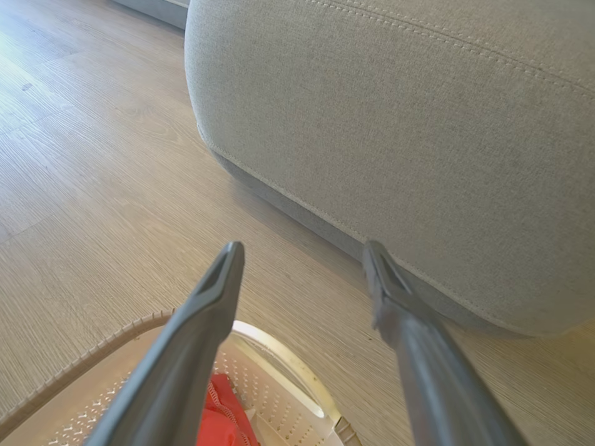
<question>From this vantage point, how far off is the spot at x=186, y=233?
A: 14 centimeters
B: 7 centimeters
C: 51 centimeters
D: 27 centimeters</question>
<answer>C</answer>
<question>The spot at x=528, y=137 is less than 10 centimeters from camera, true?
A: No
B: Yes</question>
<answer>A</answer>
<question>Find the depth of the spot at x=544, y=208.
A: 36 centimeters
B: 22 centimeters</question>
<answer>B</answer>
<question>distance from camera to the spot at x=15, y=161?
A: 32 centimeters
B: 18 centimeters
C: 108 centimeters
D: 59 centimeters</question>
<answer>D</answer>
